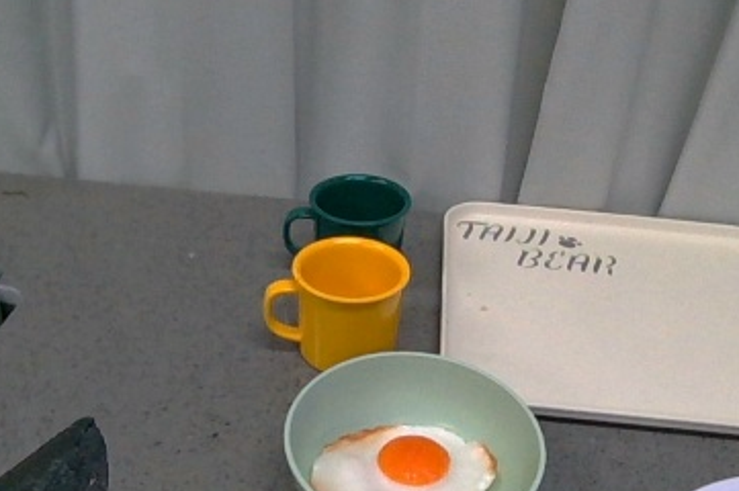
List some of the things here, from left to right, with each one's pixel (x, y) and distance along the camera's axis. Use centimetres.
- yellow mug: [349, 291]; 56.0 cm
- dark green mug: [377, 207]; 63.8 cm

